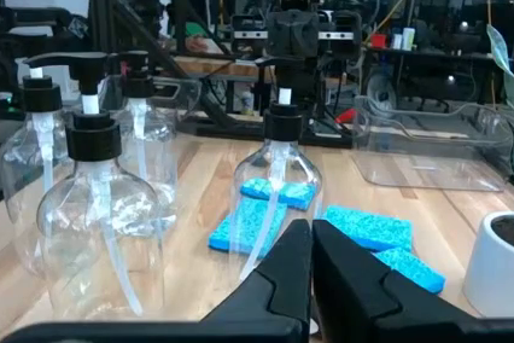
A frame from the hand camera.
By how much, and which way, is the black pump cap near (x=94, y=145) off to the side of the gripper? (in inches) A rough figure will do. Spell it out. Five inches to the left.
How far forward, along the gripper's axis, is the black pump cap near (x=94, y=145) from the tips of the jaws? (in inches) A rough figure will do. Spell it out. Five inches.
